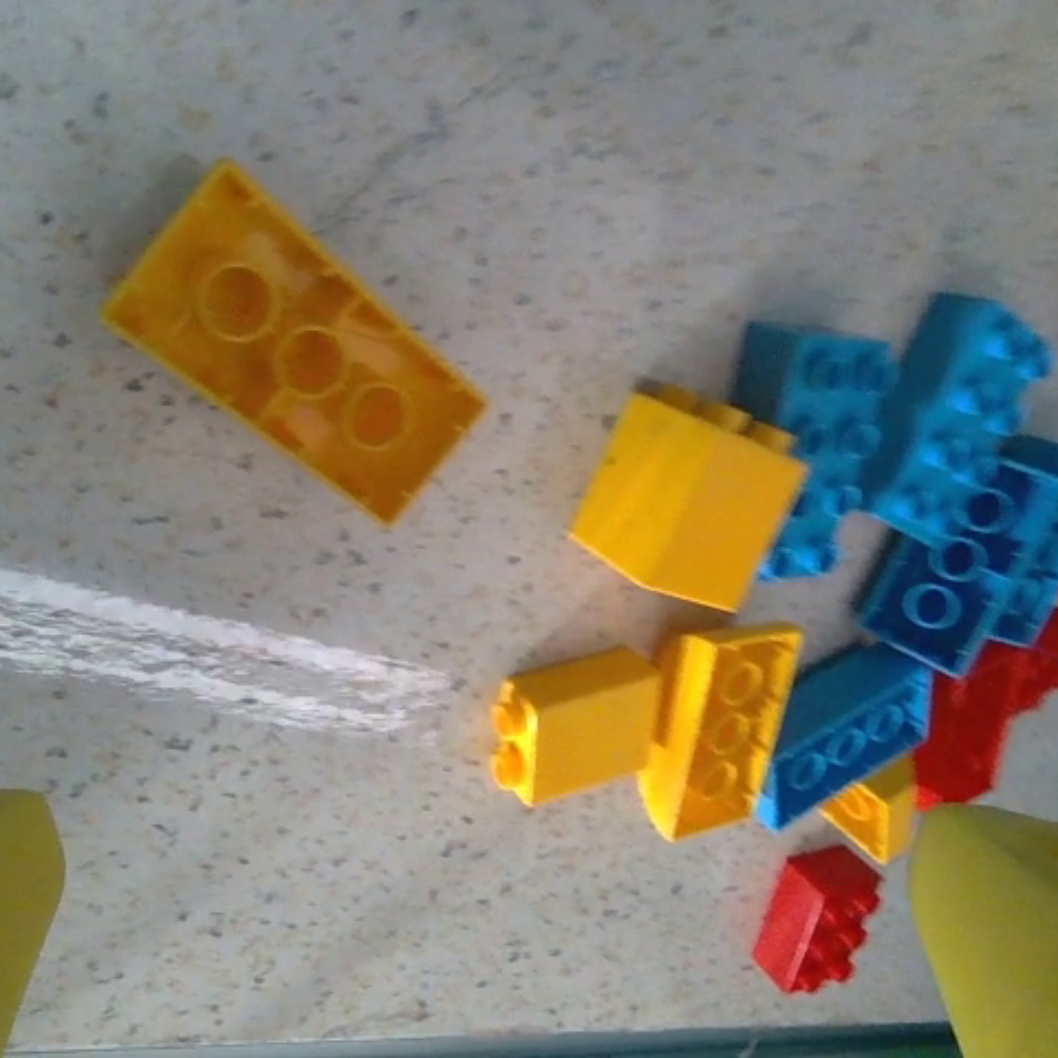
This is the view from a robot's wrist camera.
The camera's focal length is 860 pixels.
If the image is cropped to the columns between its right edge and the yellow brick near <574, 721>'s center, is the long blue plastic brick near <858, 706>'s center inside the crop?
yes
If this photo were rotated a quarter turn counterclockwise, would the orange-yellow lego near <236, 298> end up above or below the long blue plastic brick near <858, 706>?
below
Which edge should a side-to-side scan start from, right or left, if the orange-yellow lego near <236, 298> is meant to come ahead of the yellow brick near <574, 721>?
left
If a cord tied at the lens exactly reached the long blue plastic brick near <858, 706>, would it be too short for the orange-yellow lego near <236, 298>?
no
